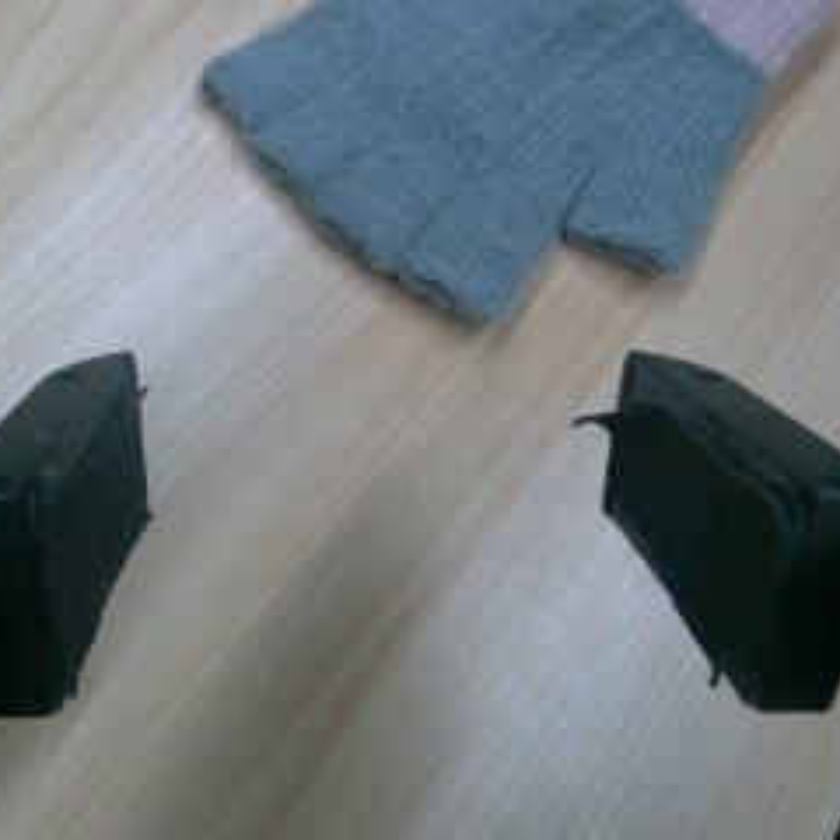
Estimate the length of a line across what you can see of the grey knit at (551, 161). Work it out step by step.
Actual size ≈ 11.3 cm
Endpoints: (264, 161), (729, 161)
Apparent size = 729 − 264 = 465 px
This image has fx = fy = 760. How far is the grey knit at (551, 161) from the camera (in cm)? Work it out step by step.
Distance = focal length × actual size ÷ apparent size = 760 × 11.3 ÷ 465 = 18.5 cm
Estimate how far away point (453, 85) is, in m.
0.18
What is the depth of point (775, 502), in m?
0.07
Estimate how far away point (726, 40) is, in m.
0.20
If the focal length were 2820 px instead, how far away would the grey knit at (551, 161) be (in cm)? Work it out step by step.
Distance = focal length × actual size ÷ apparent size = 2820 × 11.3 ÷ 465 = 68.5 cm
